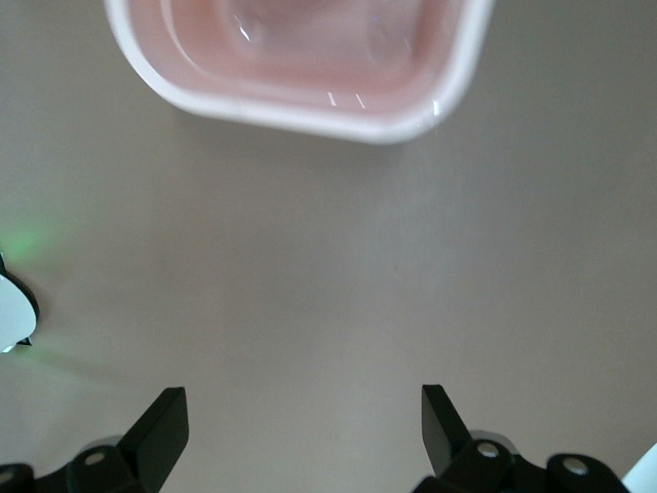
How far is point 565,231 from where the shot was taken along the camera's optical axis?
43.9 cm

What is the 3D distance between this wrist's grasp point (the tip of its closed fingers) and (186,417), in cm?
4.6

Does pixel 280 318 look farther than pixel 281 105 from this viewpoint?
Yes

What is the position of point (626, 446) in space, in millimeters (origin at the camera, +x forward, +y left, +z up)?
(583, -438, -293)

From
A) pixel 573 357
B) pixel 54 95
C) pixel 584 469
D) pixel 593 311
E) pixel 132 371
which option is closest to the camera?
pixel 584 469

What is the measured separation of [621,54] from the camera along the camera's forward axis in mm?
352

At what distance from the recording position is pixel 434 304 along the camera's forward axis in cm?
50.9

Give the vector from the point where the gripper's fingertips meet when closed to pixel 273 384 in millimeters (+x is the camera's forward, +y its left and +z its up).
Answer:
(458, 79, -154)

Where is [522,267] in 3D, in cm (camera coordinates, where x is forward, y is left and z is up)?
(46.7, -22.6, -2.3)

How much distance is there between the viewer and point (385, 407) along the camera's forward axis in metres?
0.61

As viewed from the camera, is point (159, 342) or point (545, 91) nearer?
point (545, 91)

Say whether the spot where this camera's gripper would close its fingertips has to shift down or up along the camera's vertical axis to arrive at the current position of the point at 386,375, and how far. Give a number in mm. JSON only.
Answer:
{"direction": "down", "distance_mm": 126}

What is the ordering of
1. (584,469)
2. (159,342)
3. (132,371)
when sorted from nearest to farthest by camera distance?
(584,469) → (159,342) → (132,371)

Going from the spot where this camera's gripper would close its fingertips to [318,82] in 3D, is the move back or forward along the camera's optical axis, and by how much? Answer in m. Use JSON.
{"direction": "forward", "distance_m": 0.225}

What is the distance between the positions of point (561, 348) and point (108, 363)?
26.98 inches

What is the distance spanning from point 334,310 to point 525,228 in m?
0.26

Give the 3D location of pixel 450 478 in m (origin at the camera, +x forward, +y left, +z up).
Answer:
(0.089, -0.027, -0.052)

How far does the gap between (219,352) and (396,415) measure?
0.29 m

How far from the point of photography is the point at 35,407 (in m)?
0.74

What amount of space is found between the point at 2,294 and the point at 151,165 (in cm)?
32.5

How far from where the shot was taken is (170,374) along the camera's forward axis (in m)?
0.64

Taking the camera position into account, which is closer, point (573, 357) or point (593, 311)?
point (593, 311)

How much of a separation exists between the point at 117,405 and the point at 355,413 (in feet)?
1.40

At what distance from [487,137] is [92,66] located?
0.42 metres

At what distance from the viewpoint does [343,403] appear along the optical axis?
62.2cm

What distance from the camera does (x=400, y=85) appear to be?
381 mm

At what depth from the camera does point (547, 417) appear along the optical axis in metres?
0.58
